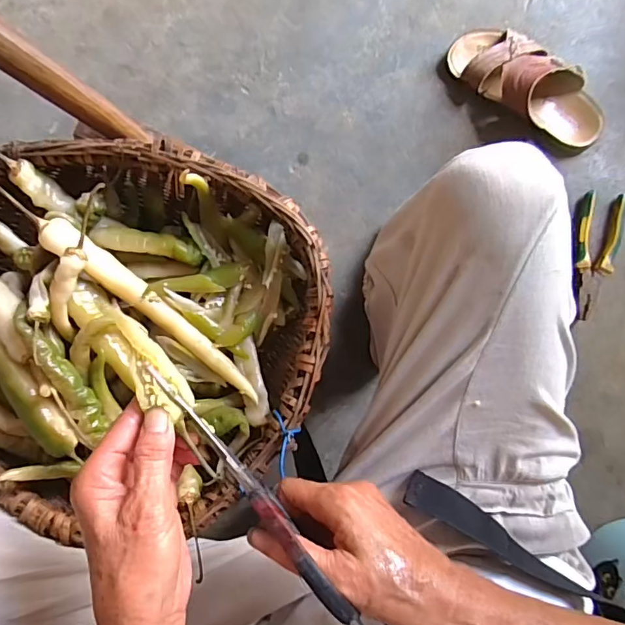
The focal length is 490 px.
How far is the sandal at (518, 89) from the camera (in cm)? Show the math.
Edges: (456, 39), (602, 128)
True size ≈ 25.4 cm
Size in pixels = √((602 − 456)² + (128 − 39)²) = 171 px
Depth = focal length × true size ÷ size in pixels = 490 × 25.4 ÷ 171 = 72.8 cm
